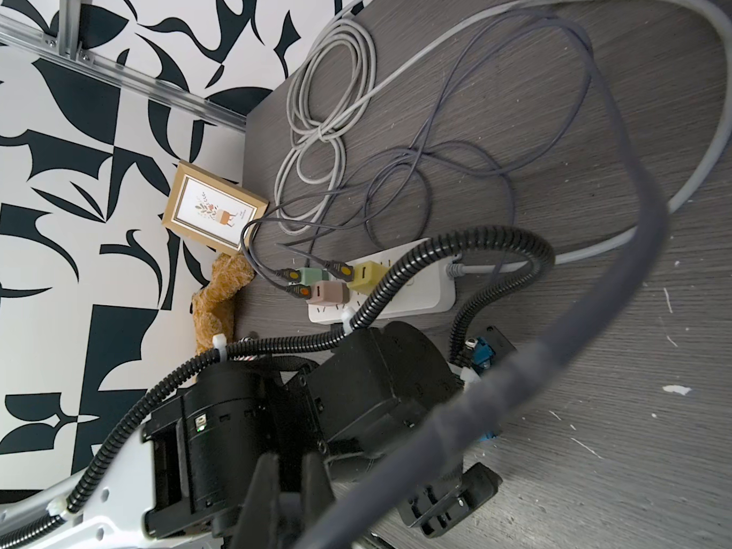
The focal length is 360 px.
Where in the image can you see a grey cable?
[521,381]

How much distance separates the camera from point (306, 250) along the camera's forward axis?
0.626 meters

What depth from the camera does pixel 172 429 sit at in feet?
0.670

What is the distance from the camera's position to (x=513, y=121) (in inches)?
15.46

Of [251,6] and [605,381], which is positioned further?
[251,6]

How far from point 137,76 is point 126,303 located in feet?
1.528

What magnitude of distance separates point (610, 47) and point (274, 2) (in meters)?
0.487

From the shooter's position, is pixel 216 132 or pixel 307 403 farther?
pixel 216 132

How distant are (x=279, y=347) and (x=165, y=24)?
66.6cm

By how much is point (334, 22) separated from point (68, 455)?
2.913 ft

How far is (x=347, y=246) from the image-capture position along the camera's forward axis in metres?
0.553

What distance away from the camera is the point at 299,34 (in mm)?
638

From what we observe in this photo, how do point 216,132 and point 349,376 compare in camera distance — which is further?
point 216,132

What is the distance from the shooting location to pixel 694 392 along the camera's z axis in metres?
0.293

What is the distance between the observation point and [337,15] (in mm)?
610

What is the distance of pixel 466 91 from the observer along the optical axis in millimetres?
433

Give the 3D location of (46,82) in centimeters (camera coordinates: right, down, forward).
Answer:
(-63.5, -35.8, 59.7)

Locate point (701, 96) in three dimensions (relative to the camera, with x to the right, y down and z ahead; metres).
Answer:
(0.228, -0.117, 0.303)
